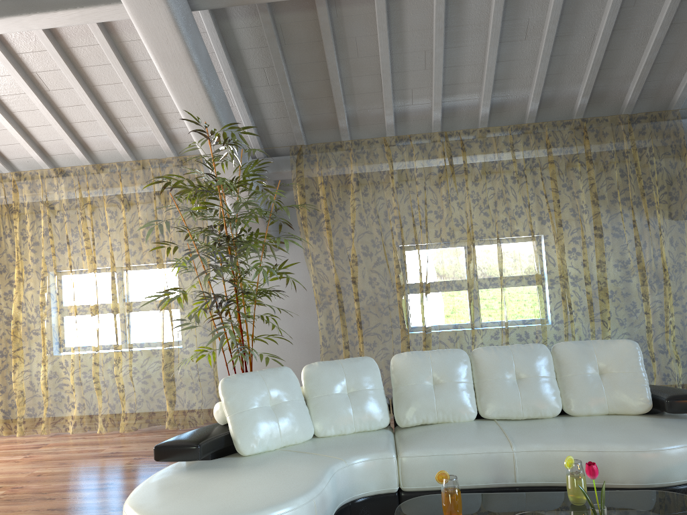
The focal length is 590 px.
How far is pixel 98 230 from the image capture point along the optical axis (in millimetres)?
13813

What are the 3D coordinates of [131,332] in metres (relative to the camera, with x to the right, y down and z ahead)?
(-6.64, 2.36, 18.62)

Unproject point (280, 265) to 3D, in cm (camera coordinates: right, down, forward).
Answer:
(-47, 6, 442)

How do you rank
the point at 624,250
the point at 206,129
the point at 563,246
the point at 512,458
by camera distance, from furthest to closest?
the point at 563,246, the point at 624,250, the point at 206,129, the point at 512,458

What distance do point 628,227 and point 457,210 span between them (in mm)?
2979

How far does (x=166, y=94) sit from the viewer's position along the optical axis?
16.9ft

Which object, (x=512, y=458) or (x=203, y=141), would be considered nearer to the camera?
(x=512, y=458)

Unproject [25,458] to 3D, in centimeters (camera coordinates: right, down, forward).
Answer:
(-260, 165, 488)

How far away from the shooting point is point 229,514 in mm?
2319

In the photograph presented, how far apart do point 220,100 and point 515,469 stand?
333cm

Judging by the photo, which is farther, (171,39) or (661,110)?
(661,110)

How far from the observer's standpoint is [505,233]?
35.5ft

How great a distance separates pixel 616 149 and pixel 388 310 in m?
4.97

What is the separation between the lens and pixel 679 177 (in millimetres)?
10291

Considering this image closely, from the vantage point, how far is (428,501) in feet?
8.13

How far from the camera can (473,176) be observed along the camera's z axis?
11078 millimetres

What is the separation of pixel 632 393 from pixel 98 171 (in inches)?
505

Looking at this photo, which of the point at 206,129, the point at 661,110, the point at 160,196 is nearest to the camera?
the point at 206,129

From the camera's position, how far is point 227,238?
426cm

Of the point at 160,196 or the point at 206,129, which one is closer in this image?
the point at 206,129

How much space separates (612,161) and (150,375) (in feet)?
33.8

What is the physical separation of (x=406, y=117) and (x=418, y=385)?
9.37 ft

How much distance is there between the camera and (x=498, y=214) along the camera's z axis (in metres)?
11.0
